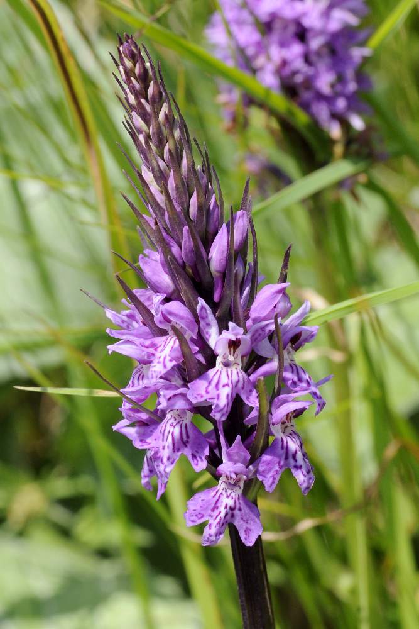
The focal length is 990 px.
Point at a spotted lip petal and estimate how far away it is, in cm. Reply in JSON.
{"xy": [224, 512], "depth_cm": 14.0}
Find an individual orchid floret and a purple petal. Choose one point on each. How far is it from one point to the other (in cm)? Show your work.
Individual orchid floret: at (224, 368), depth ≈ 14.0 cm
Purple petal: at (207, 322), depth ≈ 14.0 cm
Offset across the image ≈ 0.7 cm
Depth offset = 14.0 - 14.0 = 0.0 cm
Straight-line distance = √(offset across the image² + depth offset²) = √(0.7² + 0.0²) = 0.7 cm
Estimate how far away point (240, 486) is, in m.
0.143
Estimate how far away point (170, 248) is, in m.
0.142
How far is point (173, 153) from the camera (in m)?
0.138
